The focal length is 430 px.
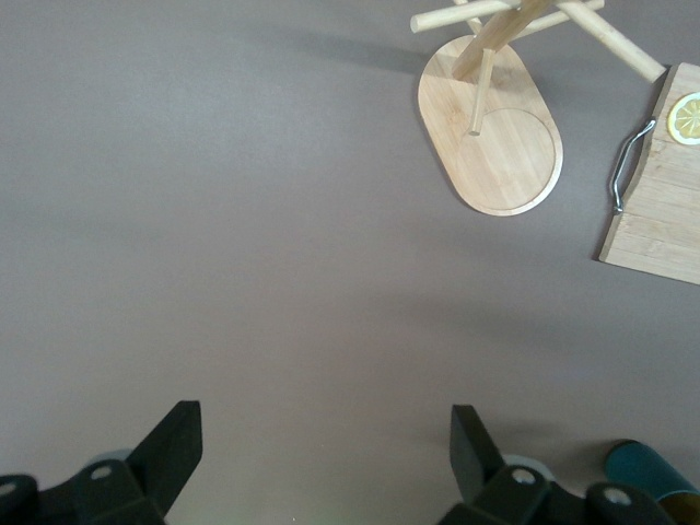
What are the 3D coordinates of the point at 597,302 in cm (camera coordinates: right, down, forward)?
(32.4, 4.7, 55.8)

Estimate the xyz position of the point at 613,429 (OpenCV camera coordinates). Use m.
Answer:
(0.370, 0.231, 0.599)

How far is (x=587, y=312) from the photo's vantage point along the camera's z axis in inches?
22.12

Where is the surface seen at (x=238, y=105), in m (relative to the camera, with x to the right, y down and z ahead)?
(-0.140, -0.198, 0.518)

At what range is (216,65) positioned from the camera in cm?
50.8

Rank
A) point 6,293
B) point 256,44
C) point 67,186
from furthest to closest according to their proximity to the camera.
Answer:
point 6,293 → point 67,186 → point 256,44

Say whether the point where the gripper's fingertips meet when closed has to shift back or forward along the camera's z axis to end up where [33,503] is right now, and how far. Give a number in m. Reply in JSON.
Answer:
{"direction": "back", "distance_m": 0.066}

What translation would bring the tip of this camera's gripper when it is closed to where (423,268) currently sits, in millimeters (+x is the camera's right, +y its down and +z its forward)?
(102, -61, 392)

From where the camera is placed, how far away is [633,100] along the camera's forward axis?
502 millimetres

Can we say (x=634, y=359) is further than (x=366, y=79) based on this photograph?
Yes

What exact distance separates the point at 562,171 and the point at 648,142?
0.327ft

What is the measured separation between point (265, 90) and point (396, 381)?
41.8 cm

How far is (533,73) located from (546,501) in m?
0.521

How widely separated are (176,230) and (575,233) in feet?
1.695

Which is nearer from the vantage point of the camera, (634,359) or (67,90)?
(67,90)

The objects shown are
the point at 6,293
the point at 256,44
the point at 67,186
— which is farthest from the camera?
the point at 6,293

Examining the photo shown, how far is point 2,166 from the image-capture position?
1.777 ft

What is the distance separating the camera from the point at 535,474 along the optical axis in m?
0.105

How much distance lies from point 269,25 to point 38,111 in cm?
30.9

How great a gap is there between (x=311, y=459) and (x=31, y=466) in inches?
16.91

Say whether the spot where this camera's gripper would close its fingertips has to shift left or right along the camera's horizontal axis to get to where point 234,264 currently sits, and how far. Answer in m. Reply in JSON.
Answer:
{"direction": "left", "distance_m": 0.147}

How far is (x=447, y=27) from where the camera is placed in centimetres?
49.2

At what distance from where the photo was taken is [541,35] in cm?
49.2

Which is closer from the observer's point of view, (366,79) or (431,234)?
(366,79)

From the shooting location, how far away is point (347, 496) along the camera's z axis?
0.638 m

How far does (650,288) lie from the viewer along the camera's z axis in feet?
1.811

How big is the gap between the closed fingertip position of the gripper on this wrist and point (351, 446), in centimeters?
49.6
